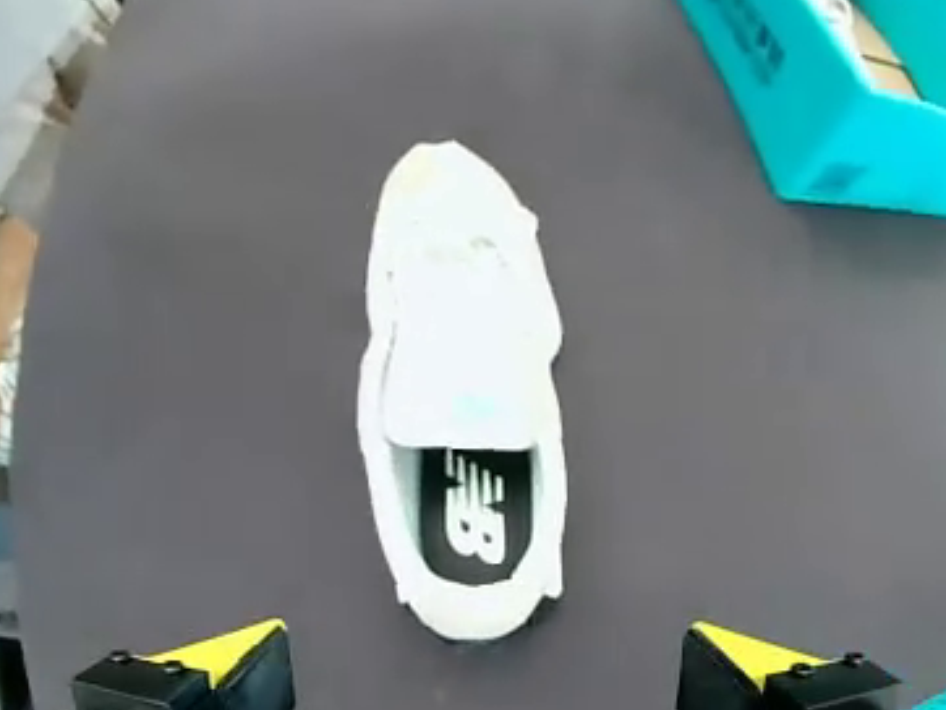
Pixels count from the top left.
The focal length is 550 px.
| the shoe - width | 9 cm |
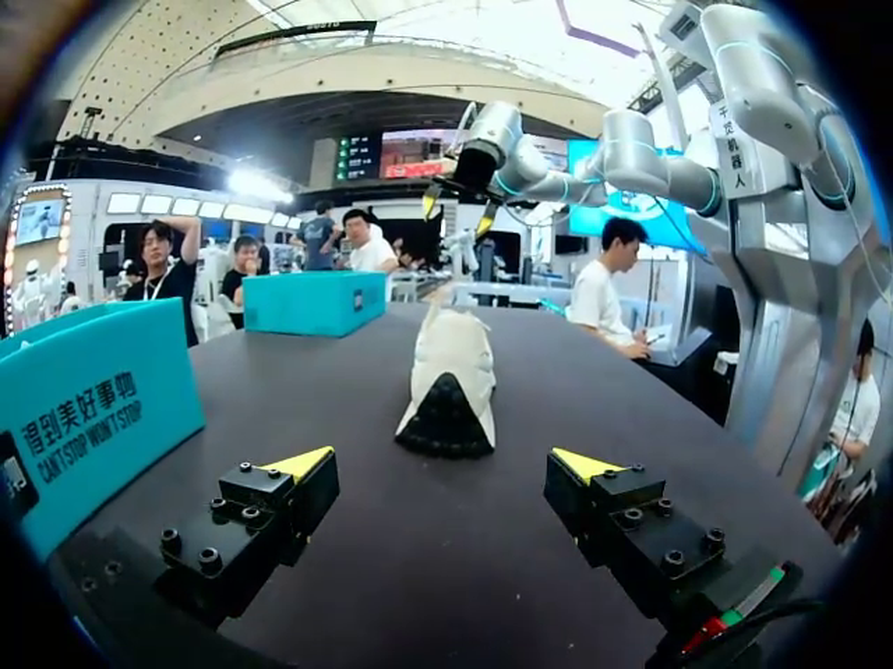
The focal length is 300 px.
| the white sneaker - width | 8 cm |
